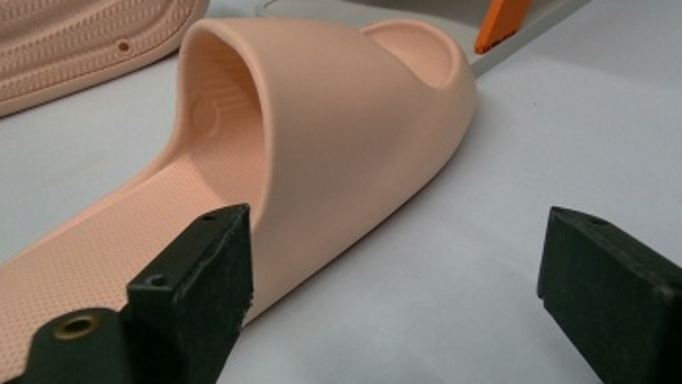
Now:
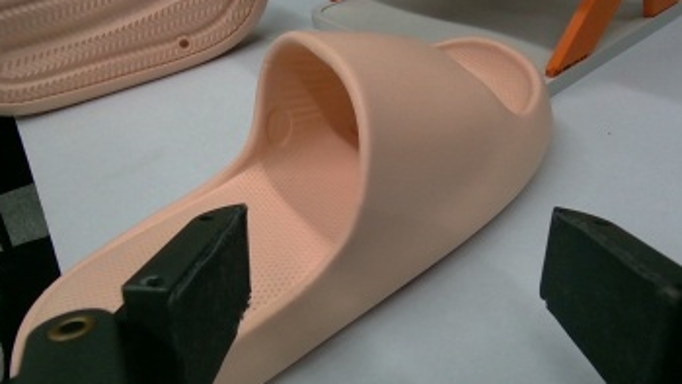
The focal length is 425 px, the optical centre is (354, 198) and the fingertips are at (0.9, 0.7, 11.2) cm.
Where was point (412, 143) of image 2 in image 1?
[319, 121]
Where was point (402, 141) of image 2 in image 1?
[309, 119]
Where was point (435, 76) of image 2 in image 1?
[346, 56]
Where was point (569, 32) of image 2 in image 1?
[493, 9]
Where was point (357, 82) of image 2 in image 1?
[258, 64]
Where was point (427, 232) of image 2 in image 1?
[351, 206]
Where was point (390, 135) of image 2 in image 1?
[295, 115]
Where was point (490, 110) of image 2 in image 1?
[405, 85]
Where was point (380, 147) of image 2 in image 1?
[285, 126]
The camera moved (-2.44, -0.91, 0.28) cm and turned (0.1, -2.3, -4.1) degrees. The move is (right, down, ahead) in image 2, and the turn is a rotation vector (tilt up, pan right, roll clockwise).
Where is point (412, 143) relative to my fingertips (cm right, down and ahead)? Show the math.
Match in image 1: (319, 121)
Lens distortion: small
Corrected for the turn = (319, 121) rotated by (-0.1, 2.3, 4.1) degrees = (342, 120)
Disparity in x = 342 − 412 = -70 px
Pixels from centre = 342 − 354 = -12 px
Depth = (focal length × move right − pixels from centre × move ahead) ÷ disparity = (425 × (-2.44) − (-12) × 0.28) ÷ (-70) = (-1037 − (-3.36)) ÷ (-70) = -1033.64 ÷ (-70) = 14.8 cm
Right of the camera = (x − centre x) × depth ÷ focal length = (412 − 354) × 14.8 ÷ 425 = 2.0 cm
Down from the camera = (y − centre y) × depth ÷ focal length = (143 − 198) × 14.8 ÷ 425 = -1.9 cm
From the fingertips = (right, down, depth) − fingertips = (2.0, -1.9, 14.8) − (0.9, 0.7, 11.2) = (1.1, -2.6, 3.6) cm
Between the fingers? no
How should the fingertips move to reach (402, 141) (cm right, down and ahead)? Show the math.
Match in image 1: (309, 119)
Lens distortion: small
Corrected for the turn = (309, 119) rotated by (-0.1, 2.3, 4.1) degrees = (332, 118)
Disparity in x = 332 − 402 = -70 px
Pixels from centre = 332 − 354 = -22 px
Depth = (focal length × move right − pixels from centre × move ahead) ÷ disparity = (425 × (-2.44) − (-22) × 0.28) ÷ (-70) = (-1037 − (-6.16)) ÷ (-70) = -1030.84 ÷ (-70) = 14.7 cm
Right of the camera = (x − centre x) × depth ÷ focal length = (402 − 354) × 14.7 ÷ 425 = 1.7 cm
Down from the camera = (y − centre y) × depth ÷ focal length = (141 − 198) × 14.7 ÷ 425 = -2.0 cm
From the fingertips = (right, down, depth) − fingertips = (1.7, -2.0, 14.7) − (0.9, 0.7, 11.2) = (0.8, -2.7, 3.5) cm
Between the fingers? no
